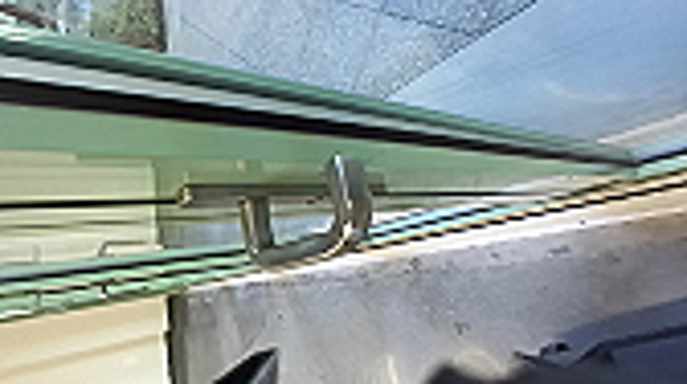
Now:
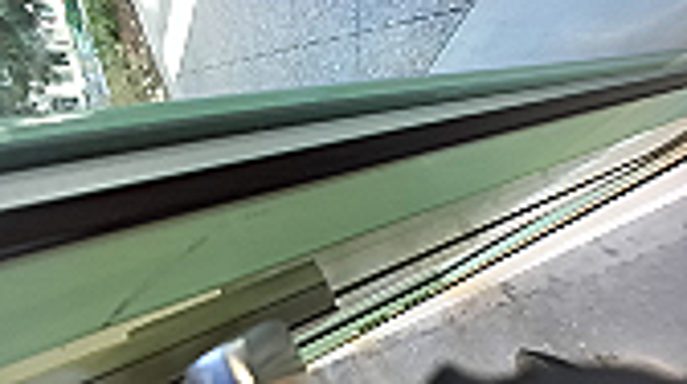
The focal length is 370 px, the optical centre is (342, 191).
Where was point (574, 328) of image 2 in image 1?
[450, 302]
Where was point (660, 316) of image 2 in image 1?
[506, 306]
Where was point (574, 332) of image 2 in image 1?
[449, 304]
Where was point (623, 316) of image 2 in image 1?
[484, 301]
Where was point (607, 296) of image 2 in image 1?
[479, 286]
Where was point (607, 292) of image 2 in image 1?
[481, 283]
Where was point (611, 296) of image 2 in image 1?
[482, 286]
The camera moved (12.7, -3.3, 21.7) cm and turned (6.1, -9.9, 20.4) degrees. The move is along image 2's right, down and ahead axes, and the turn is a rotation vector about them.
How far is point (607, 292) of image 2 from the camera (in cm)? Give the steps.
Match in image 1: (481, 283)
Lens distortion: small
Without the rotation = (481, 283) rotated by (-6.1, 9.9, -20.4) degrees = (598, 262)
Disparity in y = 262 - 292 = -30 px
Pixels from centre = 262 - 191 = 71 px
Depth = (focal length × move down - pixels from centre × move ahead) / disparity = (370 × (-3.3) - 71 × 21.7) / (-30) = (-1221 - 1540.7) / (-30) = -2761.7 / (-30) = 92.1 cm
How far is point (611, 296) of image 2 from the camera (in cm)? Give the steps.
Match in image 1: (482, 286)
Lens distortion: small
Without the rotation = (482, 286) rotated by (-6.1, 9.9, -20.4) degrees = (601, 265)
Disparity in y = 265 - 296 = -31 px
Pixels from centre = 265 - 191 = 74 px
Depth = (focal length × move down - pixels from centre × move ahead) / disparity = (370 × (-3.3) - 74 × 21.7) / (-31) = (-1221 - 1605.8) / (-31) = -2826.8 / (-31) = 91.2 cm
